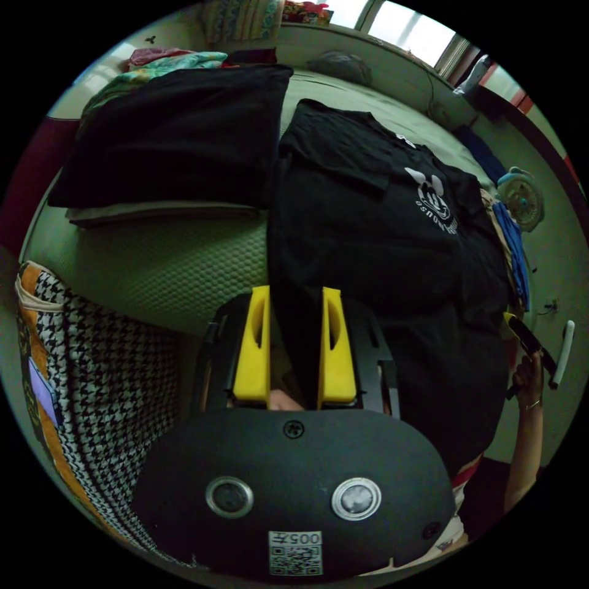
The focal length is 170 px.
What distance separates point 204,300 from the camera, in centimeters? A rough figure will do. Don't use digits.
Twenty-three centimetres.
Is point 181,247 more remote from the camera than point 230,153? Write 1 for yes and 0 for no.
1
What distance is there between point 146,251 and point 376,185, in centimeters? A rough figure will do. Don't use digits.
Forty-one centimetres.
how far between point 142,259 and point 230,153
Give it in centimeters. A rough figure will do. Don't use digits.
Twenty centimetres.
